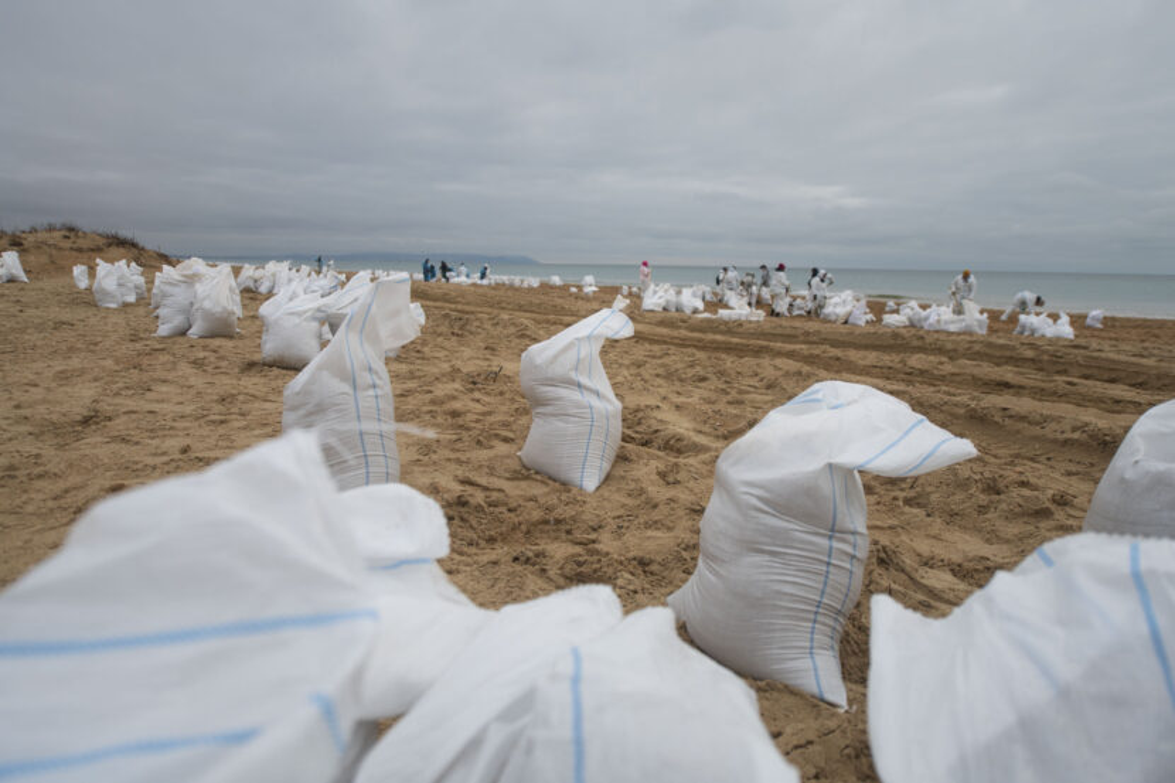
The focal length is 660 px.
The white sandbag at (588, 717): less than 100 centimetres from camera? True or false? True
